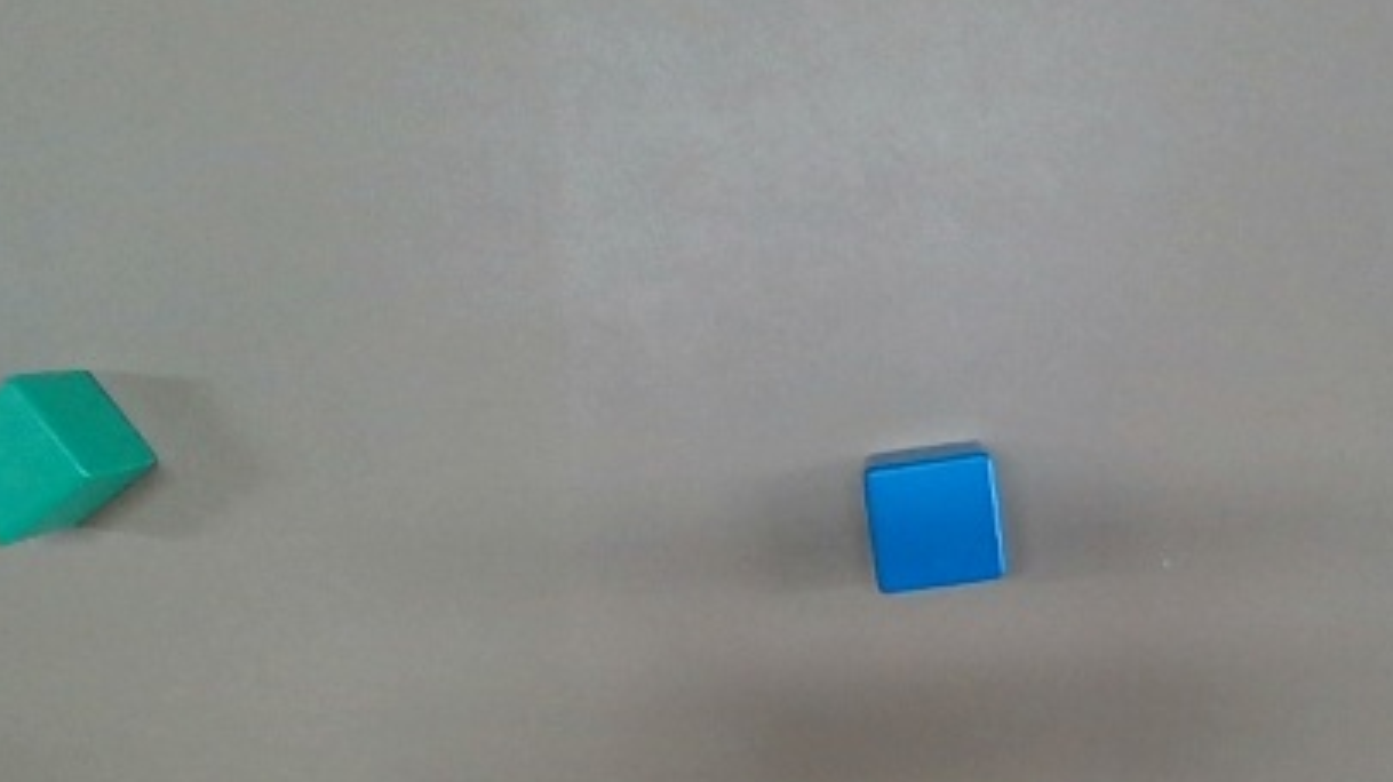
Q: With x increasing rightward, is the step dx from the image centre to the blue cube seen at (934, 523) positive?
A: yes
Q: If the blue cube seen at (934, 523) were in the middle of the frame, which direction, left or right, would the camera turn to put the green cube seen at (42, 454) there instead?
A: left
